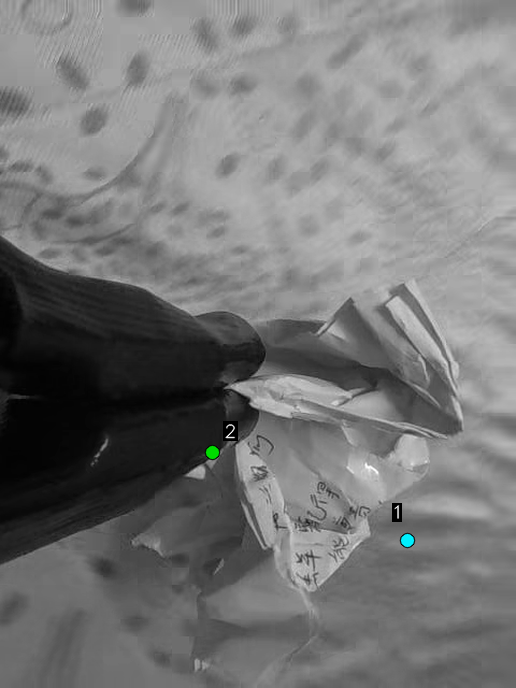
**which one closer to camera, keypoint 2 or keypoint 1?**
keypoint 2

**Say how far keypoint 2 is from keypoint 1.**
138 mm

